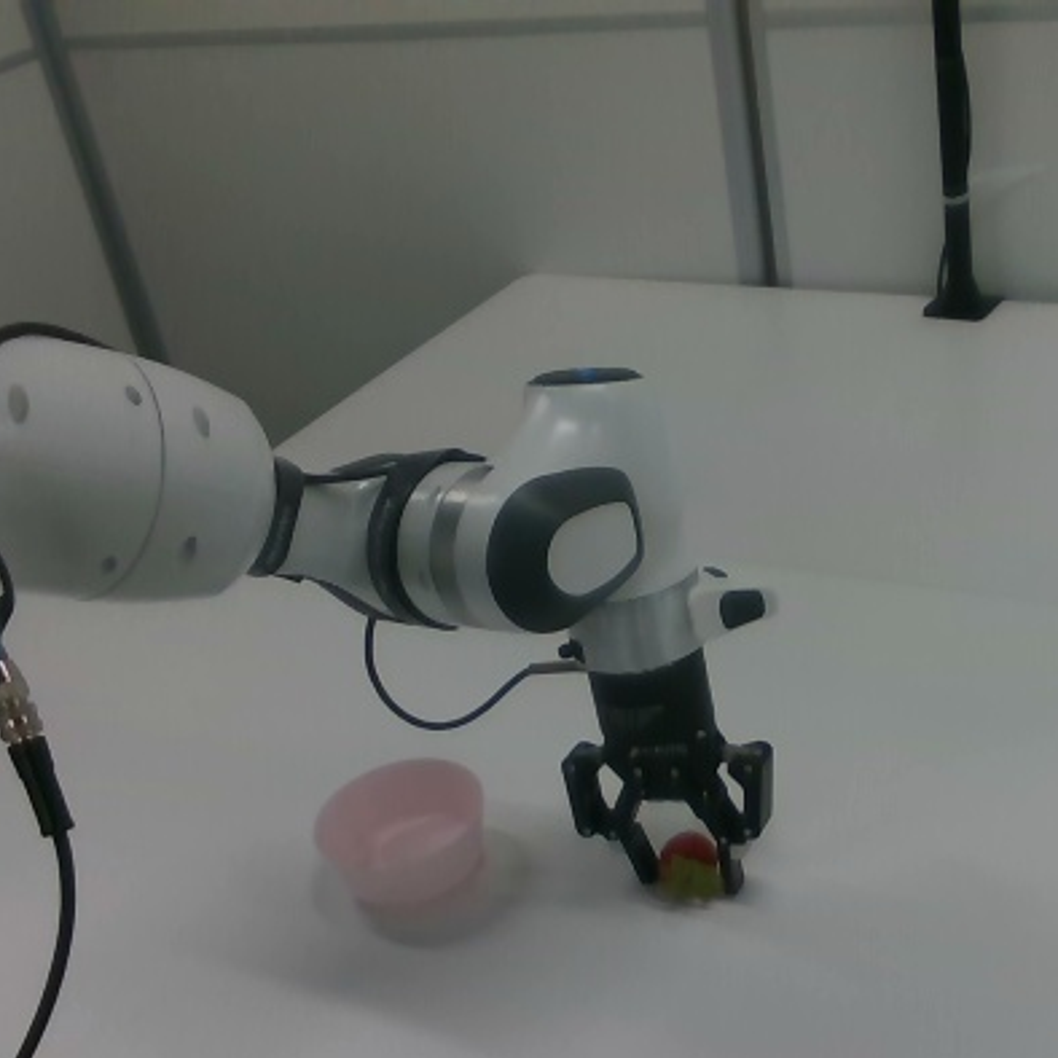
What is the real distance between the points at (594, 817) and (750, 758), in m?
0.125
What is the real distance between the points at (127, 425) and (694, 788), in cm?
46.4
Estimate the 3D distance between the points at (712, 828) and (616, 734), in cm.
9.4
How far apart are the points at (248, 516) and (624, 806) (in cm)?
40.2
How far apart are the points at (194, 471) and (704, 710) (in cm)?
41.0
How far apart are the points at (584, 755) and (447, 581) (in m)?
0.215
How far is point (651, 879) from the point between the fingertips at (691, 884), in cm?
2.9
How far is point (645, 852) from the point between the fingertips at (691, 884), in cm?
3.7
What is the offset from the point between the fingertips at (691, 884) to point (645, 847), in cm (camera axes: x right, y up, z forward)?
-3.1, 2.5, 0.2
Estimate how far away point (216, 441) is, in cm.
70.7
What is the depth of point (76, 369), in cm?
67.2
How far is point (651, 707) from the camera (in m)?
1.002
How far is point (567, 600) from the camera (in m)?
0.894
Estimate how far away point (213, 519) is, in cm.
70.8
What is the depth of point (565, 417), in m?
0.919
